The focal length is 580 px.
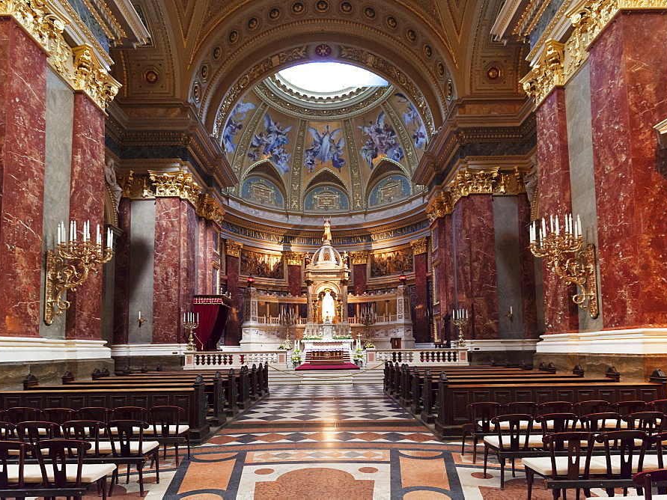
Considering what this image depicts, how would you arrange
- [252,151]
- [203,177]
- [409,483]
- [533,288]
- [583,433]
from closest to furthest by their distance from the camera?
1. [583,433]
2. [409,483]
3. [533,288]
4. [203,177]
5. [252,151]

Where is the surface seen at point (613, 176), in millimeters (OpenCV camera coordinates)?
(4859, -1280, 10161)

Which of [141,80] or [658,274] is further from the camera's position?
[141,80]

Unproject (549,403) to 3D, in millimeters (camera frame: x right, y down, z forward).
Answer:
(2388, 1690, 6459)

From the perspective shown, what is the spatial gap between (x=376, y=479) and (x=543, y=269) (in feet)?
26.5

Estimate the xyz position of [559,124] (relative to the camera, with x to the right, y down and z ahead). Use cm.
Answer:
(484, -269, 1253)

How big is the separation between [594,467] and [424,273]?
26246mm

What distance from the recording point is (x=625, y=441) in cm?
518

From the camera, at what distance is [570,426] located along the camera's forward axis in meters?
7.87

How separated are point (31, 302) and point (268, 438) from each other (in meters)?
4.79

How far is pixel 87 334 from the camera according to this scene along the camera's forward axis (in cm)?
1227

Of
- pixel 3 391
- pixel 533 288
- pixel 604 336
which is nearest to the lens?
pixel 3 391

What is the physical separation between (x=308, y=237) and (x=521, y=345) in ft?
60.8

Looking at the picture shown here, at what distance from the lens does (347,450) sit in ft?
27.0

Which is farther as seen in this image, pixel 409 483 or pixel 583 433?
pixel 409 483

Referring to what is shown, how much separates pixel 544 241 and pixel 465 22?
12708mm

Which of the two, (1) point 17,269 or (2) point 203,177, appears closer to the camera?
(1) point 17,269

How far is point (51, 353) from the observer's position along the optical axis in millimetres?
10618

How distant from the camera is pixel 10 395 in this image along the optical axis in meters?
8.18

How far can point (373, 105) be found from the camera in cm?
3411

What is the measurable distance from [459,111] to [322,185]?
1700cm

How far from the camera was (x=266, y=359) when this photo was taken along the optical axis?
2219 cm

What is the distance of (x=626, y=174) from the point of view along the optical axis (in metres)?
9.76
